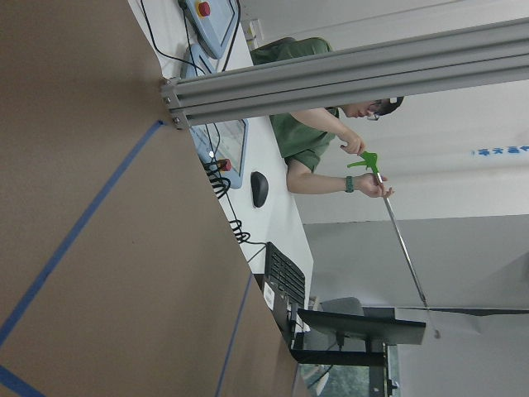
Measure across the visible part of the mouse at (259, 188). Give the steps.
Actual size ≈ 9.3 cm
Edges: (259, 173), (259, 207)
Size in pixels = 207 - 173 = 34 px
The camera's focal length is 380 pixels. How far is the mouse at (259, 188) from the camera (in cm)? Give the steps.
Depth = focal length × actual size / size in pixels = 380 × 9.3 / 34 = 103.9 cm
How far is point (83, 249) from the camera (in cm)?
39.1
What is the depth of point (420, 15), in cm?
212.3
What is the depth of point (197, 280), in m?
0.57
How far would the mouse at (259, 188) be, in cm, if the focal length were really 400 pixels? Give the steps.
Depth = focal length × actual size / size in pixels = 400 × 9.3 / 34 = 109.4 cm
